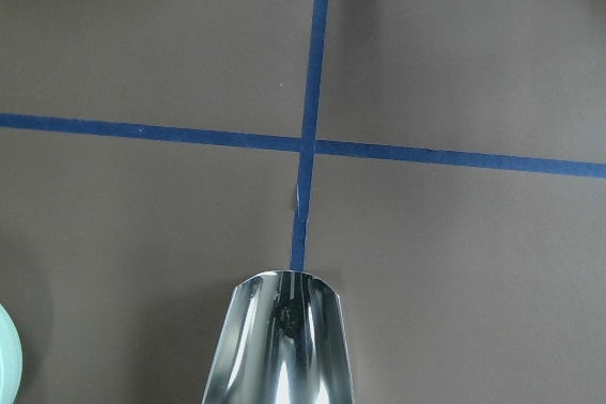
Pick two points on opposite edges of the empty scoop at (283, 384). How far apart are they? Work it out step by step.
True span: about 9.3 cm
Edges: (206, 384), (352, 384)
Span in the image = 352 - 206 = 146 px
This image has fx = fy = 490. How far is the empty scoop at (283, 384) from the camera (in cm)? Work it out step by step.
Distance from the camera = focal length * true span / span in the image = 490 * 9.3 / 146 = 31.2 cm
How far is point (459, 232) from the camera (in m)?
0.35
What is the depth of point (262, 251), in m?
0.35
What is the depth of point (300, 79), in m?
0.35
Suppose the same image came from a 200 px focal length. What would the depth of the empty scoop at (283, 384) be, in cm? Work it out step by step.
Distance from the camera = focal length * true span / span in the image = 200 * 9.3 / 146 = 12.7 cm
